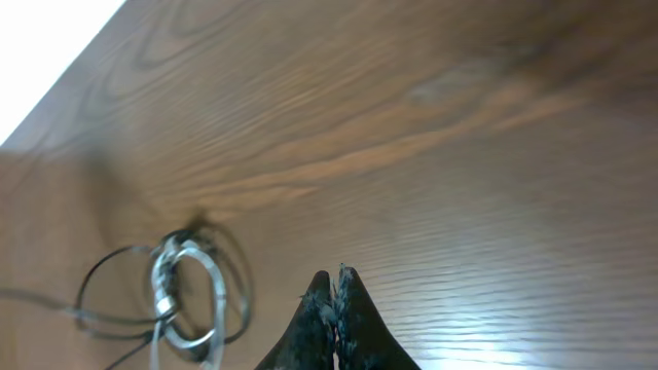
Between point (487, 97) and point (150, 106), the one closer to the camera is point (487, 97).
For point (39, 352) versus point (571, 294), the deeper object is point (39, 352).
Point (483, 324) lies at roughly 8.8 inches from the camera.
